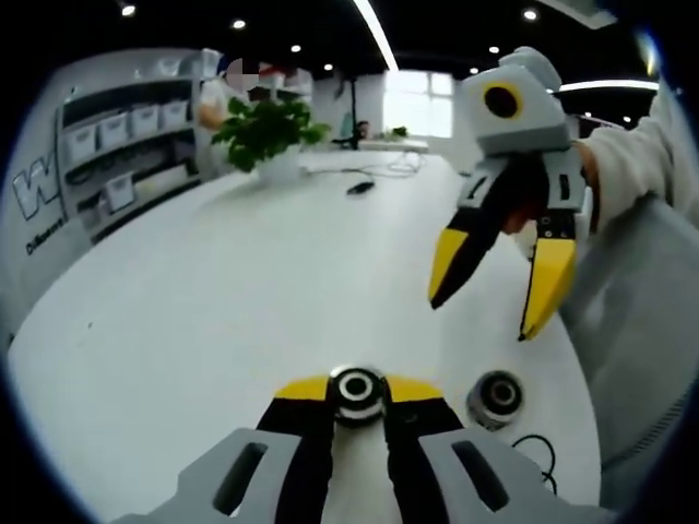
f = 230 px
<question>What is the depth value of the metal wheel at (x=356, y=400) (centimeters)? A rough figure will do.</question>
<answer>~12 centimeters</answer>
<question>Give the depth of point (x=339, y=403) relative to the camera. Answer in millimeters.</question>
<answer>~119 millimeters</answer>
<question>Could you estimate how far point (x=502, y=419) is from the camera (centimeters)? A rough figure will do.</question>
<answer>~10 centimeters</answer>
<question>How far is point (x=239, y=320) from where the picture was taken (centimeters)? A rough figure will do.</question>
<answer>~20 centimeters</answer>
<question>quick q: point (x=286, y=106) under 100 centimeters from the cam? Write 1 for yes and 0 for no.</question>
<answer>1</answer>
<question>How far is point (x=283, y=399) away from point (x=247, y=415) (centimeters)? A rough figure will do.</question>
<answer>~8 centimeters</answer>
